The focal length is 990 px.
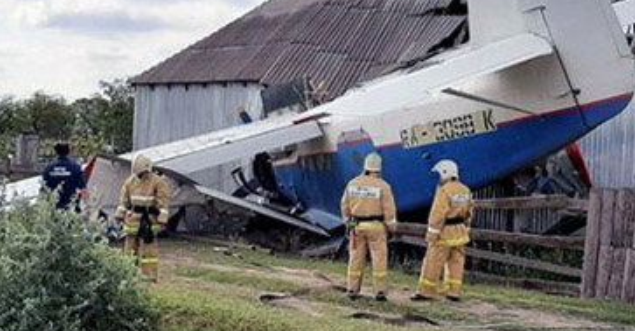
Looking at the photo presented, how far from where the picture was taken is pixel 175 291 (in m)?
11.9

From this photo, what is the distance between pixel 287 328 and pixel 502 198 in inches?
350

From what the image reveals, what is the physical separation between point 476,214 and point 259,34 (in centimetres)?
1359

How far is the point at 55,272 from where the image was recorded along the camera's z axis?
9.72m

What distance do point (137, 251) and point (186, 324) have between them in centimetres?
331

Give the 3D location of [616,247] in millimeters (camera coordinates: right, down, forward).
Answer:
(4100, 1127, 13309)

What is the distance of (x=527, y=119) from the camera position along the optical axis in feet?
51.6

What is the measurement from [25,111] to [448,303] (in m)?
67.9

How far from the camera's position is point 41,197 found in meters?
10.3

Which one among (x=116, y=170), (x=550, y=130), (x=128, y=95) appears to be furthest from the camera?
(x=128, y=95)

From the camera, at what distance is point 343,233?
19.3m

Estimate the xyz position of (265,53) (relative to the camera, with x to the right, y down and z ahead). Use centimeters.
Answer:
(-152, -327, 2898)

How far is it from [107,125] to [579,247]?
50850 mm

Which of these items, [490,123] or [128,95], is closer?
[490,123]

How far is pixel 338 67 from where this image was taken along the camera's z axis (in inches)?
1113

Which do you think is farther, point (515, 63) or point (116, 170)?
point (116, 170)

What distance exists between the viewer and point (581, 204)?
46.6 feet

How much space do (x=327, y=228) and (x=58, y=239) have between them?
9.86 m

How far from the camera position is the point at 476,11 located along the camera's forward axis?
52.8 ft

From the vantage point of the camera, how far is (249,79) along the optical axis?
91.1 feet

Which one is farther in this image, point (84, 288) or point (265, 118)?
point (265, 118)

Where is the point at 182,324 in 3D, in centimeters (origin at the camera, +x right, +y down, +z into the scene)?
(-136, 162, 1010)

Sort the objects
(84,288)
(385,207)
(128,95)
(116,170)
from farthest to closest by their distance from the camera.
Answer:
(128,95) > (116,170) > (385,207) > (84,288)
